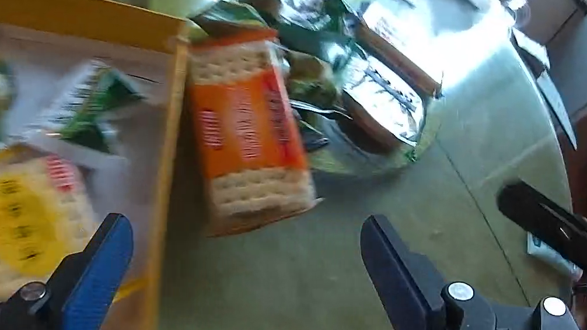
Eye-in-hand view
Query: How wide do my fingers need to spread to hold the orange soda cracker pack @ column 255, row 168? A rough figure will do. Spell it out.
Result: six centimetres
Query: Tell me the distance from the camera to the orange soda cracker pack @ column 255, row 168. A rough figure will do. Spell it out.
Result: twenty centimetres
